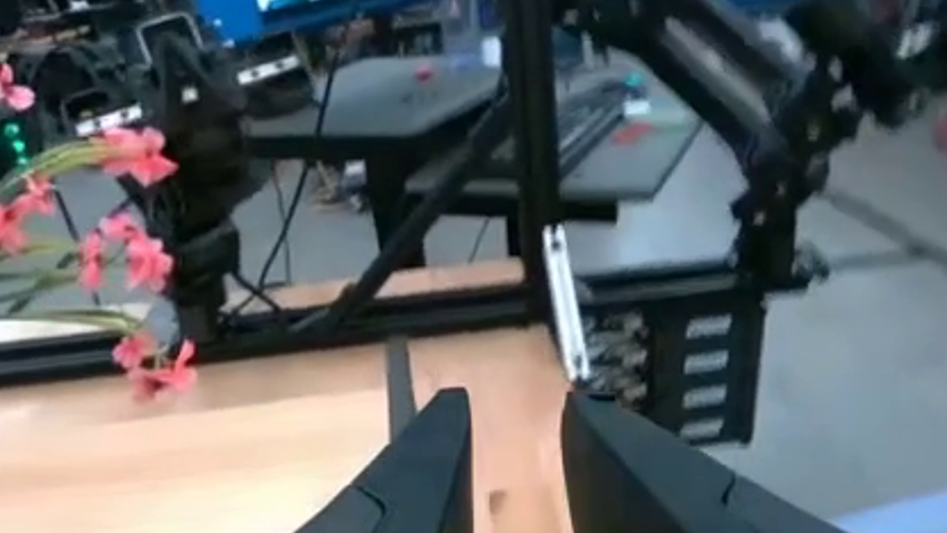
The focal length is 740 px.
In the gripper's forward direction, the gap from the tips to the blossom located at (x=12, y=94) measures three hundred fifty-five millimetres.
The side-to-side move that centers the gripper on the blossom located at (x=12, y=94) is two hundred seventy millimetres left.
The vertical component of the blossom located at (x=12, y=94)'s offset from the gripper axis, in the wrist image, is eleven millimetres up.
